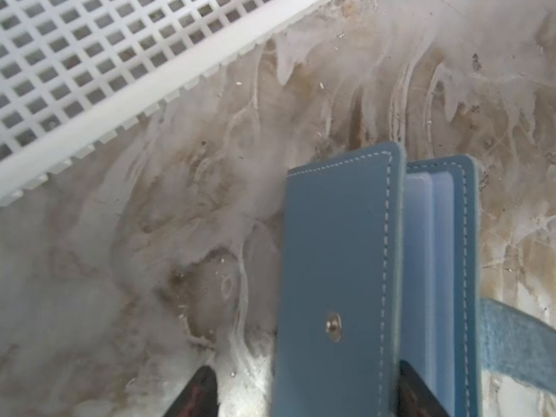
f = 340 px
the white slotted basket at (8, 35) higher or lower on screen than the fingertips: higher
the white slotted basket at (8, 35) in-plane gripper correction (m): left: 0.110, then up: 0.080
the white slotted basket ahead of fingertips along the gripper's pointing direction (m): 0.080
